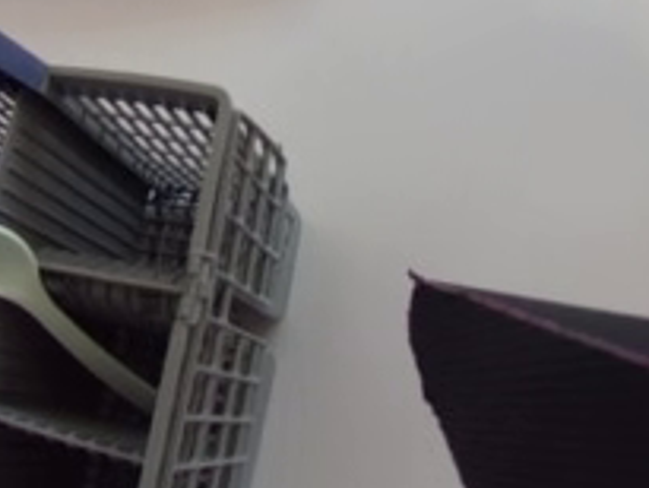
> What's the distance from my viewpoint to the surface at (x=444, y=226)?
12.0 inches or so.
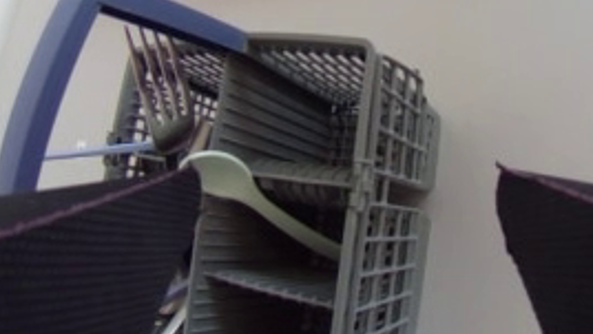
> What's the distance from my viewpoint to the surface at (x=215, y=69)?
9.4 inches or so.
